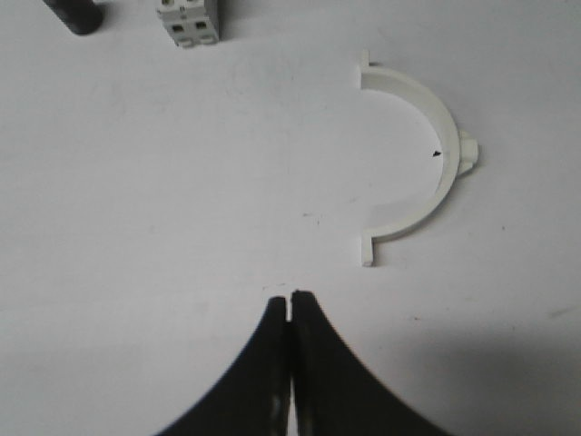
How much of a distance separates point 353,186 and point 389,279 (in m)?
0.07

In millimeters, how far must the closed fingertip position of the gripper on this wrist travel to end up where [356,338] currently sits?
170

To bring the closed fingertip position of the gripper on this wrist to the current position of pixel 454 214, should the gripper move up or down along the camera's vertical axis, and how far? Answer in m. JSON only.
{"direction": "up", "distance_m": 0.027}

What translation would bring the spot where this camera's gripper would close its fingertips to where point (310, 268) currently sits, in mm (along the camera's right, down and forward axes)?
(12, 8, 175)

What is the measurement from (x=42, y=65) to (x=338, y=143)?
0.822 ft

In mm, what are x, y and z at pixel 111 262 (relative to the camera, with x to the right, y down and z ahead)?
(-121, 38, 309)

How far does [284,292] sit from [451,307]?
0.10 meters

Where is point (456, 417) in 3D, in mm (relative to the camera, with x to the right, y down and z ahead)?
(96, 119, 256)

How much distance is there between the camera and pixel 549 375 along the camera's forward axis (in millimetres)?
256

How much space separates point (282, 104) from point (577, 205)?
0.673 feet

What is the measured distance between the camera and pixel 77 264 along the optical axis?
31.2 centimetres

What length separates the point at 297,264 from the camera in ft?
0.96

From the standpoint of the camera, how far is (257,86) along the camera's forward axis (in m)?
0.34

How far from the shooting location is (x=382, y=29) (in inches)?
13.28

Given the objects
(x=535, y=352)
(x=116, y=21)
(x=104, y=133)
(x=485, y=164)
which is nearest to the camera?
(x=535, y=352)

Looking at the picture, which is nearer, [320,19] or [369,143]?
[369,143]

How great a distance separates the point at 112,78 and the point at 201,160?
105mm

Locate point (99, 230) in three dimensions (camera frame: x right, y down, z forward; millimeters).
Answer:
(-133, 16, 318)

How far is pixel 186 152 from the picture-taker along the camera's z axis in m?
0.33

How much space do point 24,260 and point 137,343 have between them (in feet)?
0.34

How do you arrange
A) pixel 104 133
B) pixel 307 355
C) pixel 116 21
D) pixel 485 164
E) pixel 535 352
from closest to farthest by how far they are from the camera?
1. pixel 307 355
2. pixel 535 352
3. pixel 485 164
4. pixel 104 133
5. pixel 116 21

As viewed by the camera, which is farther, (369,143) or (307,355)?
(369,143)

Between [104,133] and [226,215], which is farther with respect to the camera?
[104,133]

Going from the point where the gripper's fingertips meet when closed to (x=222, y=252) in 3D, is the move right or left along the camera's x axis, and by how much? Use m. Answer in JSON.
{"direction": "left", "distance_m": 0.047}

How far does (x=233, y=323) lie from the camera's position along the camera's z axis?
11.29 inches

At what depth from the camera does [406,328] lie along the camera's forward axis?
0.27 m

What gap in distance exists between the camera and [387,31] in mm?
336
